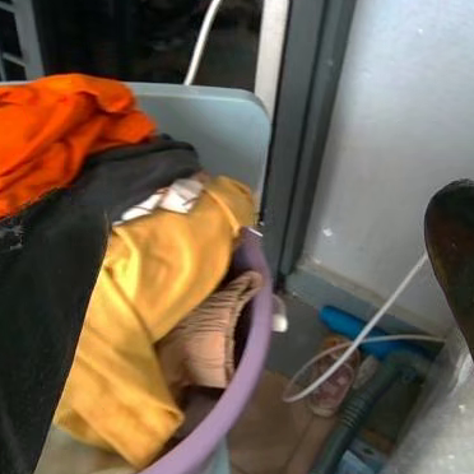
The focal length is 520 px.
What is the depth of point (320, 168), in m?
0.95
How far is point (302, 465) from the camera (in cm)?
87.3
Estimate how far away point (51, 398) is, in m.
0.08
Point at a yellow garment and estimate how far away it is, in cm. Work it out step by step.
Position in the image: (167, 258)
Edge pixels: (104, 446), (187, 213)
Apparent size = √((187 − 104)² + (446 − 213)²) = 247 px
Real size ≈ 15.0 cm
Distance = focal length × real size ÷ apparent size = 520 × 15.0 ÷ 247 = 31.6 cm
